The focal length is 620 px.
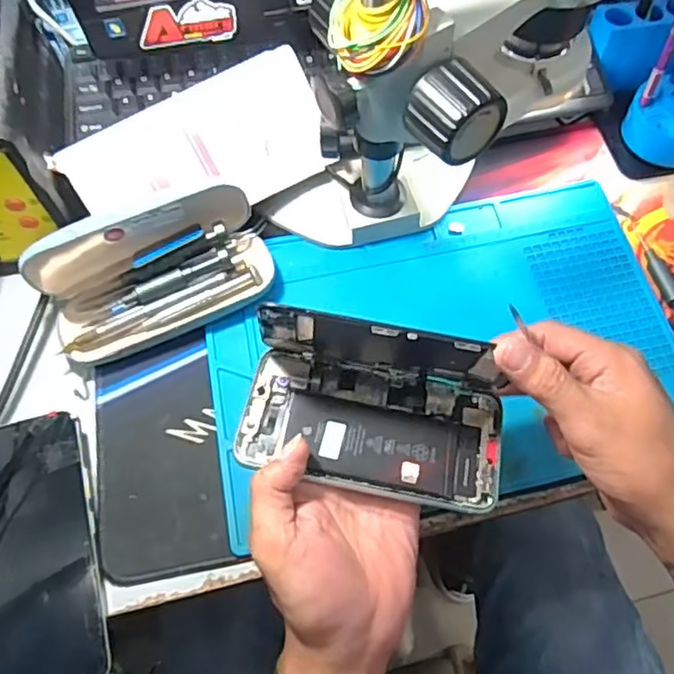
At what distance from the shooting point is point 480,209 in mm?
509

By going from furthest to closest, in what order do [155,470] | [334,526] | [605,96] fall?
[605,96] > [155,470] > [334,526]

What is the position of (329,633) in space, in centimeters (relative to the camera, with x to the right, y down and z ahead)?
(-0.3, 14.2, 30.9)

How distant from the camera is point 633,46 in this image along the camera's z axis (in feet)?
1.654

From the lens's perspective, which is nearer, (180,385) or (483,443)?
(483,443)

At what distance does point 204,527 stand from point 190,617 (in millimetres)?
232

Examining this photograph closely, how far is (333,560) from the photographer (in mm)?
319

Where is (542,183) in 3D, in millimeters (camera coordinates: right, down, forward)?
(176, -132, 520)

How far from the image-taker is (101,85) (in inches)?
19.65

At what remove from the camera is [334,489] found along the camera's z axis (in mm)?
356

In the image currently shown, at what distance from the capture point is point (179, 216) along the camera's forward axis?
1.522 ft

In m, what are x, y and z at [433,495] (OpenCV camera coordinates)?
(0.054, 0.088, 0.350)

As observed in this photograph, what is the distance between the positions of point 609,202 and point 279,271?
0.280 meters

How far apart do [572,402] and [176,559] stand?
269 millimetres

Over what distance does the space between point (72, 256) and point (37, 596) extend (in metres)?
0.388

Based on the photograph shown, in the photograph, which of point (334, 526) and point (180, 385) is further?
point (180, 385)

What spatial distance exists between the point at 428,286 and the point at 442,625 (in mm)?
734

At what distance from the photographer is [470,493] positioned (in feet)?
1.156

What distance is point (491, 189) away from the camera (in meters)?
0.518

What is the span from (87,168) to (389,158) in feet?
0.730

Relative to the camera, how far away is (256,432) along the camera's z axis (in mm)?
363

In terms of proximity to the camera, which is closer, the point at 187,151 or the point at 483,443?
the point at 483,443

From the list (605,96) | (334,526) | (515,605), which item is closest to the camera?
(334,526)
